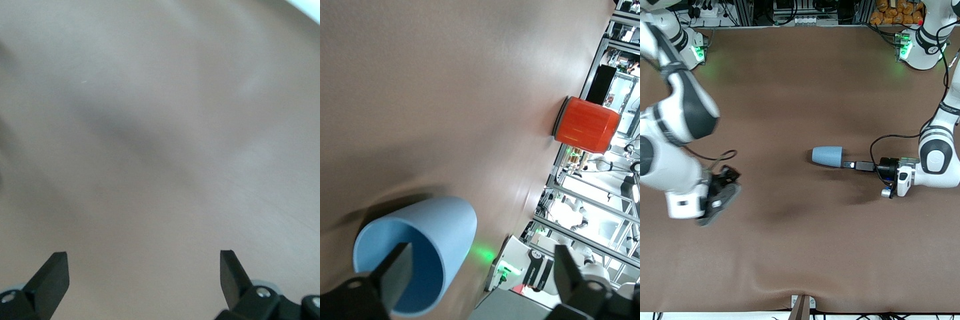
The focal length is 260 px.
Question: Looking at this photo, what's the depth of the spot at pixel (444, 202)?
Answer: 255 millimetres

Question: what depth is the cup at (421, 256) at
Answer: 241 millimetres

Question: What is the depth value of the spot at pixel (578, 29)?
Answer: 694 millimetres

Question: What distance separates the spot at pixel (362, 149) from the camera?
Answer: 177 millimetres

